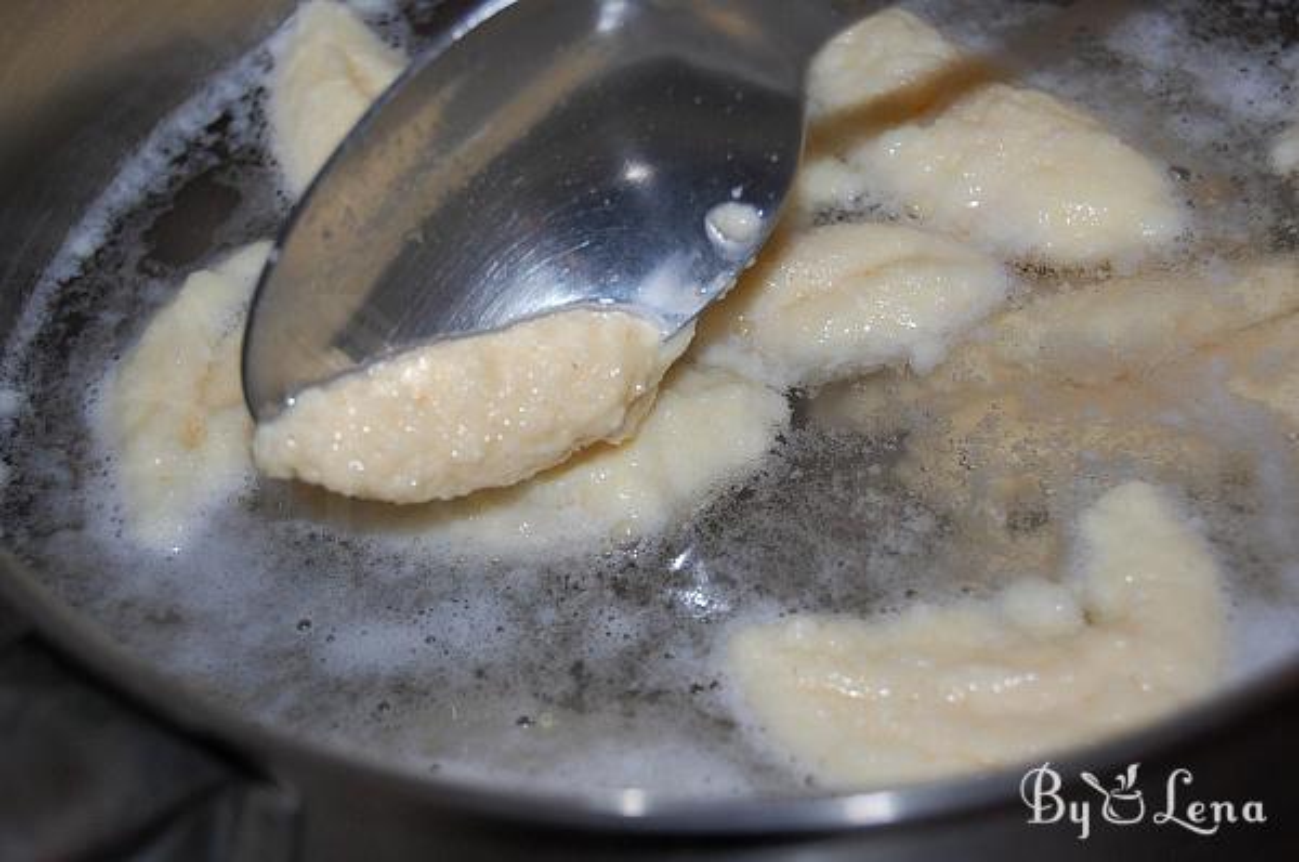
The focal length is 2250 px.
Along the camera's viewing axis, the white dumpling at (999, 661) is 24.9 cm out.
